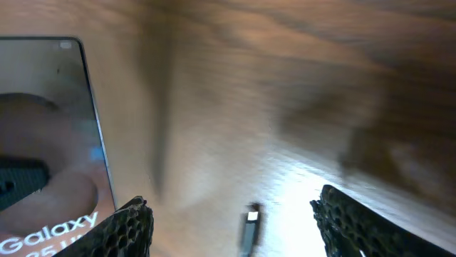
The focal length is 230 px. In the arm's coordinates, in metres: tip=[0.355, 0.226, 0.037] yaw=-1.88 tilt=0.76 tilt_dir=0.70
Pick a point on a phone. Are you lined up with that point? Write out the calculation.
Phone: at (58, 200)
Where the gripper would land, going straight down: (279, 184)
Offset right in the image: about -0.122 m
Offset up in the image: about -0.018 m
Image right, in the arm's axes = (cos(yaw), sin(yaw)) = (cos(-1.88), sin(-1.88)) = (-0.304, -0.953)
Image up, in the arm's axes = (-sin(yaw), cos(yaw)) = (0.953, -0.304)
Move = offset right * image right + offset up * image up = -0.122 * (-0.304, -0.953) + (-0.018) * (0.953, -0.304) = (0.020, 0.122) m
New position = tip + move = (0.355, 0.226) + (0.020, 0.122) = (0.375, 0.348) m
Distance to move = sqrt(0.020^2 + 0.122^2) = 0.124 m
Lined up (within 0.02 m)? 0.124 >= 0.02, so no
